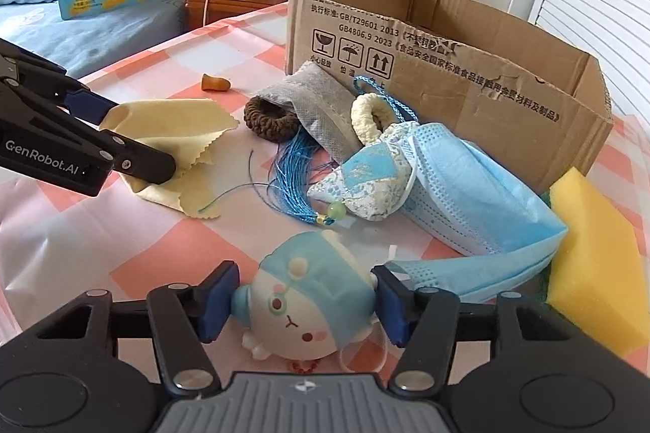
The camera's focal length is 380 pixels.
- Which way could the blue face mask slide in the image and risk hitting the yellow sponge, right or left?
- Right
- If the grey pouch stays put and the yellow sponge is nudged sideways toward it, is the yellow sponge nudged left or right?
- Left
- Tracing a straight line with your finger from the blue face mask toward the grey pouch, do you move right or left?
- Left
- Which direction, right or left, would a camera pan that heads away from the cardboard box at (506, 85)?
- Left
